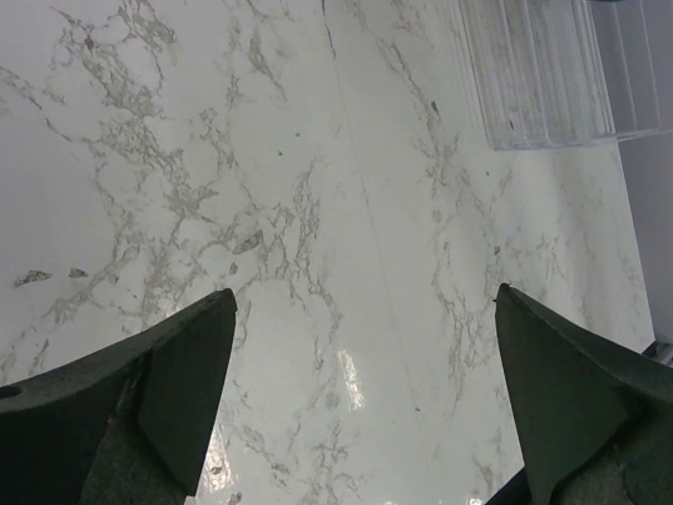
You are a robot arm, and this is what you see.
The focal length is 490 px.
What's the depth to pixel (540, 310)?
11.8 centimeters
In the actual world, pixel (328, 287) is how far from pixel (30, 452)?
31.8 centimeters
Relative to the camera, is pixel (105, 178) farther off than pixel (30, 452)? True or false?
True
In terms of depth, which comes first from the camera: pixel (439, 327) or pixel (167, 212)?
Pixel (167, 212)
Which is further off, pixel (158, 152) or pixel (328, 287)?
Pixel (328, 287)
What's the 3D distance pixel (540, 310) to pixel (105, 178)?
26.1 centimeters
